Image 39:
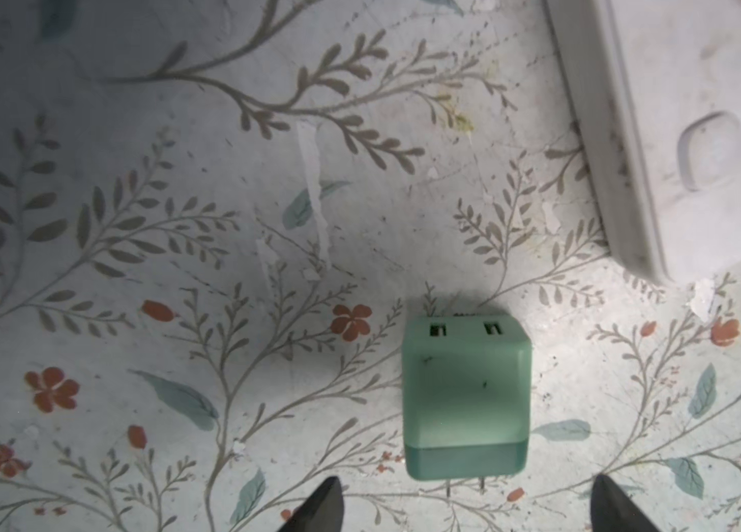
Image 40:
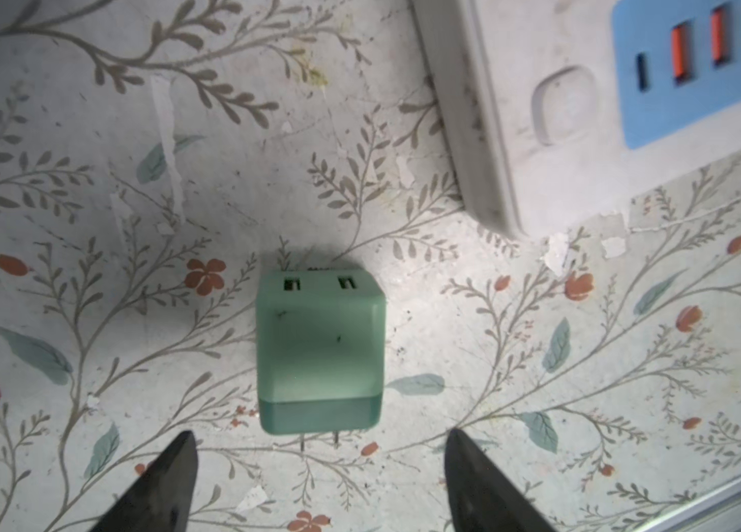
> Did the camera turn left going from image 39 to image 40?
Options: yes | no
no
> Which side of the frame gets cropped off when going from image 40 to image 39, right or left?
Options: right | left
right
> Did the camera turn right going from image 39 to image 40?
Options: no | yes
yes
